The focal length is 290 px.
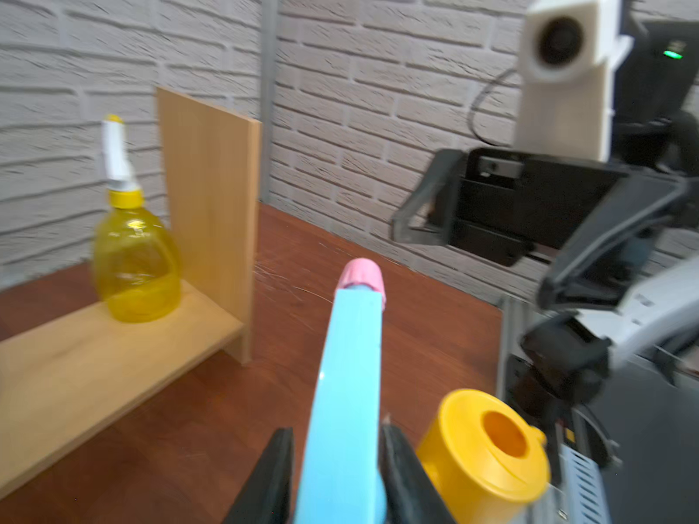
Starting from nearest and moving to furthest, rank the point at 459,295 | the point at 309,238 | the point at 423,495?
the point at 423,495 → the point at 459,295 → the point at 309,238

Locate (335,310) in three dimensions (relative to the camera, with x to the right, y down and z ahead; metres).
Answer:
(-0.004, 0.013, 0.085)

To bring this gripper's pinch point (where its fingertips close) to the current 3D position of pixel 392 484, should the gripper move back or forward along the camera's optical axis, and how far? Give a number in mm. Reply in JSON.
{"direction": "back", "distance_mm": 25}

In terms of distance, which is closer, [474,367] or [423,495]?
[423,495]

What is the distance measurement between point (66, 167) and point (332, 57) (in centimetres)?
56.0

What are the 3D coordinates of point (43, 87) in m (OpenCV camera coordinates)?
(-0.447, -0.239, 0.419)

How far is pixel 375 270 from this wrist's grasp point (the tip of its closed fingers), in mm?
52

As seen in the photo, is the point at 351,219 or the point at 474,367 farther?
the point at 351,219

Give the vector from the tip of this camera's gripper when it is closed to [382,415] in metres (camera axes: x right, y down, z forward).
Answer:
(0.046, 0.139, 0.296)

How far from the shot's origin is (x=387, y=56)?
0.637 m

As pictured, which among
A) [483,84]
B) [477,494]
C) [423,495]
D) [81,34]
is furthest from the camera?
[483,84]

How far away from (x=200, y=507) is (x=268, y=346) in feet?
0.648

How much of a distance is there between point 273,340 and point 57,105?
0.471m

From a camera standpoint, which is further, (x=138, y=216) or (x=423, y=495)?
(x=138, y=216)

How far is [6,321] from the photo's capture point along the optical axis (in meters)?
0.383

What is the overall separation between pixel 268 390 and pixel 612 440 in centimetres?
49.7

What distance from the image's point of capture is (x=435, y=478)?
248 millimetres

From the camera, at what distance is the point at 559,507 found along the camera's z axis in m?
0.335

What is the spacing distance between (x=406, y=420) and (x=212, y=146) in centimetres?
38.7

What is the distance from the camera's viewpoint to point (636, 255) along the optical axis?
0.153 metres

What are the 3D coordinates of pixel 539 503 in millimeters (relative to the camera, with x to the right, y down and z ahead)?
(216, 258, 335)

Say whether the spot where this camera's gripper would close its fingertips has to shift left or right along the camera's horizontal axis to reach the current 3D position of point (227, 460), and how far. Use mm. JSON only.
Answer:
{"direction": "left", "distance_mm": 129}

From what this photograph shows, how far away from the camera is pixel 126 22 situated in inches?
18.84

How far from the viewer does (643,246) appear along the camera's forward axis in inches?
5.99

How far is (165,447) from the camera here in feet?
0.999

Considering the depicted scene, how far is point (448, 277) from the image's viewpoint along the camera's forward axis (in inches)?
30.00

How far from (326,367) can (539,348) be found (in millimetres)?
412
